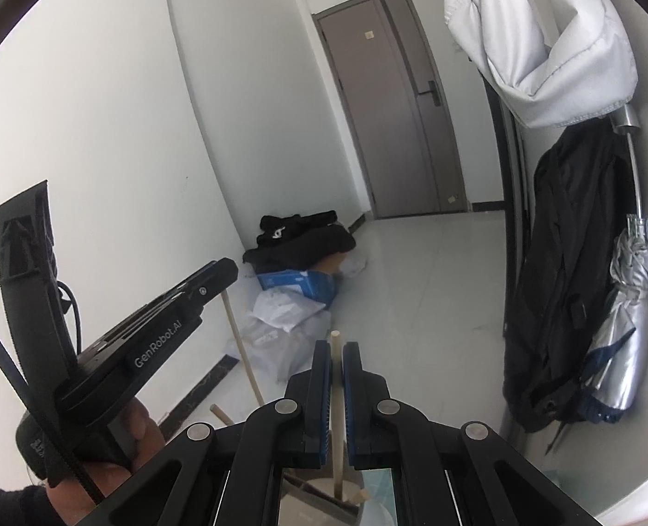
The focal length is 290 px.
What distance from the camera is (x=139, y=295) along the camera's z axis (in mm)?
906

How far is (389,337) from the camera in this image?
1.121 meters

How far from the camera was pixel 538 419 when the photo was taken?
0.264 metres

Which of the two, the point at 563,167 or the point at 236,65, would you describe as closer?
the point at 563,167

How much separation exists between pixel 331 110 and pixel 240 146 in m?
1.158

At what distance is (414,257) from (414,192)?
0.868 meters

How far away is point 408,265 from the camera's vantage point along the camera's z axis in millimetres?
1622

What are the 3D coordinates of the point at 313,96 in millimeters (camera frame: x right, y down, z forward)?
(-96, -1300, 1954)

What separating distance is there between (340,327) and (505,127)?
41.25 inches

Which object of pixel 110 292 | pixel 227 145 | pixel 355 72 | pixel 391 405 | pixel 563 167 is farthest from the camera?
pixel 355 72

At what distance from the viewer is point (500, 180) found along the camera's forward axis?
186.4 centimetres

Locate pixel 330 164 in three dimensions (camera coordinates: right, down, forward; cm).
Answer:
(4.5, -77.2, 213.1)

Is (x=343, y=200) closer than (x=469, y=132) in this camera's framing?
No

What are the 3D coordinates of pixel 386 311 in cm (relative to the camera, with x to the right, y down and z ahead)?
(29.2, 22.4, 129.1)

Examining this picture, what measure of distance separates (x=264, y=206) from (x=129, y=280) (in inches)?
33.75

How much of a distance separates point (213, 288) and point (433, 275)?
1431mm

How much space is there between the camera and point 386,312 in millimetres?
1285

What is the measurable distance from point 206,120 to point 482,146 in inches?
74.79

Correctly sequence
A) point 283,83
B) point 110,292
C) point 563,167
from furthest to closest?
point 283,83 → point 110,292 → point 563,167

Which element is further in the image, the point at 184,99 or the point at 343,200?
the point at 343,200

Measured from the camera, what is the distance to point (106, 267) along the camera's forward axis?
79.7 cm

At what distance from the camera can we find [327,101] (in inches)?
83.82

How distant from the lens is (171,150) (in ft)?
3.329
